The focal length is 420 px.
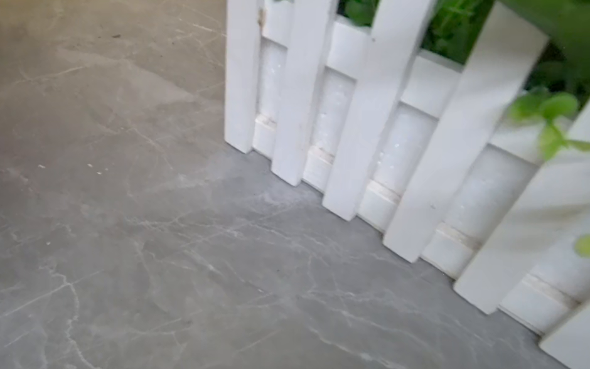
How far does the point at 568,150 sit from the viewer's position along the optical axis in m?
0.155

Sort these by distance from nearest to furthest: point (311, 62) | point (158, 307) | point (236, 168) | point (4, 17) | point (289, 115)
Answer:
1. point (158, 307)
2. point (311, 62)
3. point (289, 115)
4. point (236, 168)
5. point (4, 17)

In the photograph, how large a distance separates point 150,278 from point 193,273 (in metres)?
0.021

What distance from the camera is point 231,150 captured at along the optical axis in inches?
10.27

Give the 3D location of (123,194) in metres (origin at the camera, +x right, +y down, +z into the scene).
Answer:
(-0.095, 0.005, 0.223)

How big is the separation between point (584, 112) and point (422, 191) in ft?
0.203

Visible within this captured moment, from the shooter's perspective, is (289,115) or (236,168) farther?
(236,168)

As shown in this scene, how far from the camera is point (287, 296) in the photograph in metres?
0.196

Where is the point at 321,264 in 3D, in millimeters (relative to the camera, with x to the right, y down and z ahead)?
(11, 37, 213)

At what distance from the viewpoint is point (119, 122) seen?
26.4 centimetres

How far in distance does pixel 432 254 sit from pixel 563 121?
0.266 feet

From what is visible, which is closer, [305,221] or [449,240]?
[449,240]

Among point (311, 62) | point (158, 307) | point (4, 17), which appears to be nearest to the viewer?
point (158, 307)

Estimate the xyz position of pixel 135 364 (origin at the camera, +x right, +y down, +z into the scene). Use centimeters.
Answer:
(-6.5, 7.0, 15.9)

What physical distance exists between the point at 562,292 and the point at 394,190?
2.85 inches

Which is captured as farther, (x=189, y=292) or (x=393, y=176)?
(x=393, y=176)

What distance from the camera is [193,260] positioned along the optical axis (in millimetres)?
201

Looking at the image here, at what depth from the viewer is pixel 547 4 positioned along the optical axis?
122mm

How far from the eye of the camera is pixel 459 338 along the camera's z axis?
0.198 m

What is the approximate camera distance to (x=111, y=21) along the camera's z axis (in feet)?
1.167

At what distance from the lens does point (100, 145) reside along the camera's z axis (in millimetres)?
247

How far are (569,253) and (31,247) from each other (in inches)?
8.99

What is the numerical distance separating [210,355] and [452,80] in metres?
0.133
